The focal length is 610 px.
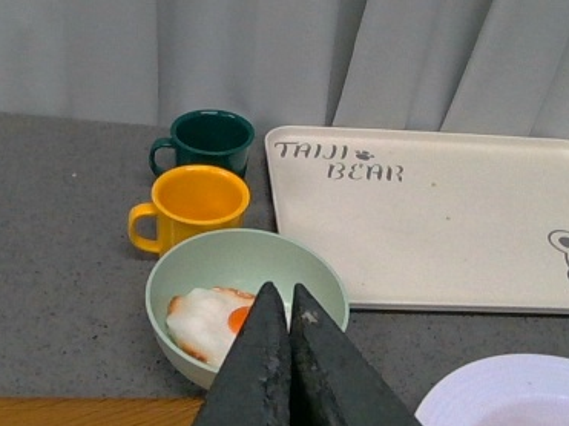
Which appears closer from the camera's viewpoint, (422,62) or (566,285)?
(566,285)

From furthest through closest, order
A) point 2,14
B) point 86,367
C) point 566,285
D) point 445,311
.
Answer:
1. point 2,14
2. point 566,285
3. point 445,311
4. point 86,367

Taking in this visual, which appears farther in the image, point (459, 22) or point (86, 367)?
point (459, 22)

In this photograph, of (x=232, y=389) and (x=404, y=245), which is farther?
(x=404, y=245)

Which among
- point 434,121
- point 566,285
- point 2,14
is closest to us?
point 566,285

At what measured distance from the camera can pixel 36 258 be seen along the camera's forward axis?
19.30 inches

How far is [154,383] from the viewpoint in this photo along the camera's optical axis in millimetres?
405

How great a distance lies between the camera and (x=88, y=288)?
468 millimetres

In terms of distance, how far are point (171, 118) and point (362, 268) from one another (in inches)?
11.58

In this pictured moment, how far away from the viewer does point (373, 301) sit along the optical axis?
488 mm

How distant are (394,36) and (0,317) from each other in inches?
17.82

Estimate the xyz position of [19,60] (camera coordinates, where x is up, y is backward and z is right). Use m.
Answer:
(0.166, -0.634, -0.288)

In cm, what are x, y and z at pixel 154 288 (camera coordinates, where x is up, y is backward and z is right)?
(-5.1, -40.6, -8.7)

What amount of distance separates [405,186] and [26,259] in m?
0.373

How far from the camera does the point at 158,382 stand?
407mm

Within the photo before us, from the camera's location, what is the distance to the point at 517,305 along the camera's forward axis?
0.508 m

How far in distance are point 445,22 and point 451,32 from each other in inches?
0.63

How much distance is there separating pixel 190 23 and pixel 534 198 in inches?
15.53

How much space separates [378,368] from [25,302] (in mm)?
265

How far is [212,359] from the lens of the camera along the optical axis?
1.275 ft

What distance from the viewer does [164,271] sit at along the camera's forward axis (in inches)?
16.77

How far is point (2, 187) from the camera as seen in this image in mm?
561

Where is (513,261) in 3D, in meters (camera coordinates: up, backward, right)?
(-0.042, -0.567, 0.201)
